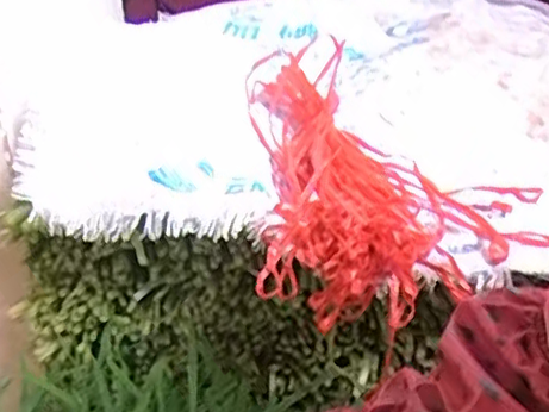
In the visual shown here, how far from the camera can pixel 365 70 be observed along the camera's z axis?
959 millimetres

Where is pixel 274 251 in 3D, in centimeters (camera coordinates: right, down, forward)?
(0.0, 3.2, 53.1)

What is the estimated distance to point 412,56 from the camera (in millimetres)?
969

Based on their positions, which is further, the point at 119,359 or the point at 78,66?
the point at 78,66

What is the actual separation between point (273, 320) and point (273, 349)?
2.5cm

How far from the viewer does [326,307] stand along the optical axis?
0.522 metres

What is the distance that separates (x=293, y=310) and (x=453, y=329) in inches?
11.43

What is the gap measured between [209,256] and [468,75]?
0.460 meters

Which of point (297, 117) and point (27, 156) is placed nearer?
point (27, 156)

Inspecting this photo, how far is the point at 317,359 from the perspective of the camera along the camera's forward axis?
65.9 centimetres

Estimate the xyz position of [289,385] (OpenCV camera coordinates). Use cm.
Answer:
(1.4, 15.9, 66.7)

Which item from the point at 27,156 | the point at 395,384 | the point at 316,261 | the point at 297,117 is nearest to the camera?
the point at 395,384

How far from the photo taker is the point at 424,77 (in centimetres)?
91.9

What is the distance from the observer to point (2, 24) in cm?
68.3

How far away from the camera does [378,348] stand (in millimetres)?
662

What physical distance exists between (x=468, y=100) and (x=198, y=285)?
0.446 meters

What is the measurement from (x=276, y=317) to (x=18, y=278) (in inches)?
9.41

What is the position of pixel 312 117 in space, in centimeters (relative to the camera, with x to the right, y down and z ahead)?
(4.1, -9.4, 79.9)

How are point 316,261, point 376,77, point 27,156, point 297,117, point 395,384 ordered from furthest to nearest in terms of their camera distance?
point 376,77 > point 297,117 > point 27,156 > point 316,261 > point 395,384

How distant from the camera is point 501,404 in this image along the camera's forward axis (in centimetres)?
32.4

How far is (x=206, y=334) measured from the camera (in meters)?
0.660

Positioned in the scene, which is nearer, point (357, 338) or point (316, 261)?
point (316, 261)

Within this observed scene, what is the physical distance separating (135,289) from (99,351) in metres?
0.063
